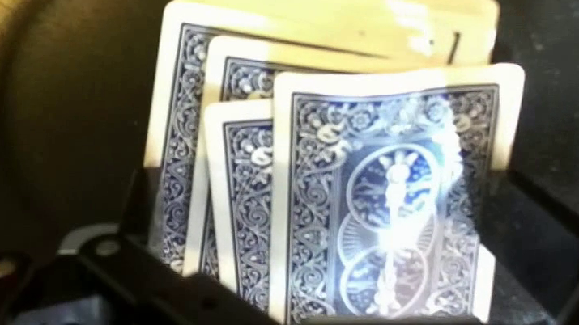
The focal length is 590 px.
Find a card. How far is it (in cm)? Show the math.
Pixel: (393, 140)
Edges: (272, 194), (482, 194)
Apparent size = 482 - 272 = 210 px
True size: about 5.3 cm
Distance from the camera = focal length * true size / apparent size = 590 * 5.3 / 210 = 14.9 cm
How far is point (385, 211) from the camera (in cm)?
15.1
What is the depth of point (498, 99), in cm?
14.3
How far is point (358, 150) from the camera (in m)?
0.147
